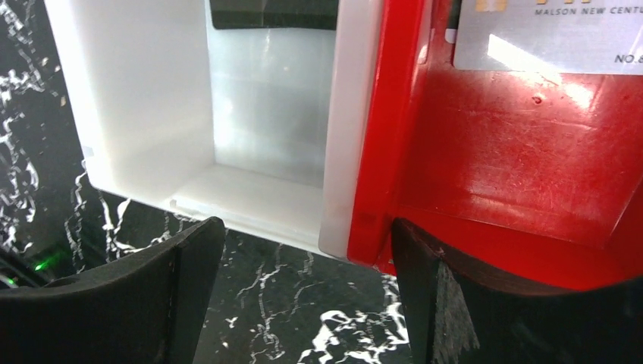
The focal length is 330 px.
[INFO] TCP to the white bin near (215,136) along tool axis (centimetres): 7.7
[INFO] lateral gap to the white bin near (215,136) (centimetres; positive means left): +5.9
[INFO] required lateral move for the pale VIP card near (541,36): right
